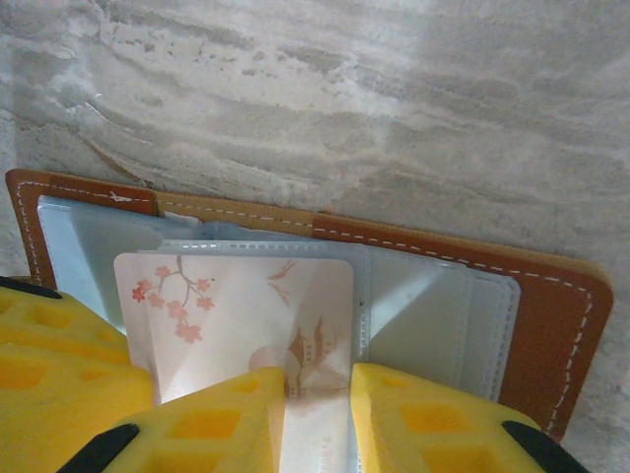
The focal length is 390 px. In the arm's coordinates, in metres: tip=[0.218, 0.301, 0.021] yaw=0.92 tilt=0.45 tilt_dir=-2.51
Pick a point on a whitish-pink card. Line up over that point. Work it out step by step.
Whitish-pink card: pixel (209, 319)
Going straight down, the gripper lands at: (320, 382)
Error right in the image ≈ -0.024 m
Error up in the image ≈ 0.017 m
Image right, in the arm's axes = (cos(yaw), sin(yaw)) = (cos(0.92), sin(0.92)) = (0.606, 0.796)
Image up, in the arm's axes = (-sin(yaw), cos(yaw)) = (-0.796, 0.606)
Move = error right * image right + error up * image up = -0.024 * (0.606, 0.796) + 0.017 * (-0.796, 0.606) = (-0.028, -0.009) m
Goal = tip + move = (0.218, 0.301) + (-0.028, -0.009) = (0.190, 0.292) m
Length of the move = sqrt((-0.028)^2 + (-0.009)^2) = 0.029 m
Lined up before the move (within 0.02 m)? 0.029 >= 0.02, so no
